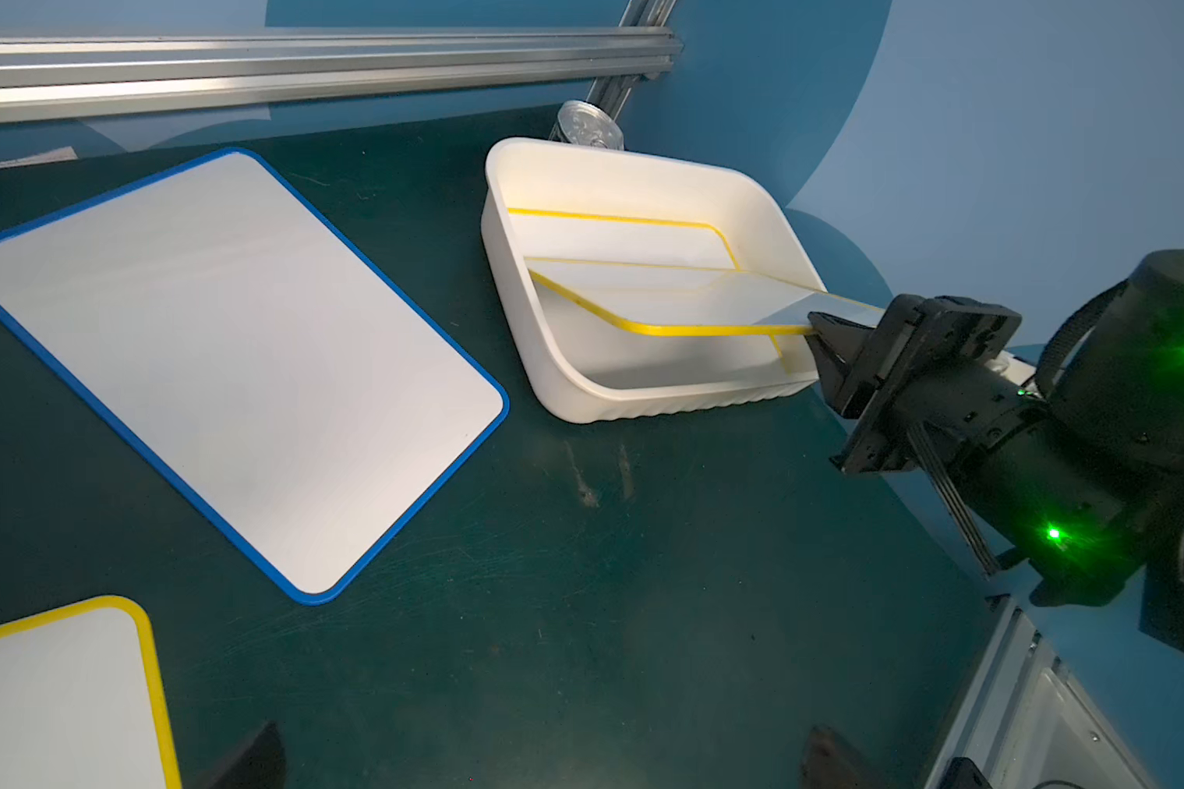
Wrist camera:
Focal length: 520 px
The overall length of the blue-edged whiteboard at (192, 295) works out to 29 cm.
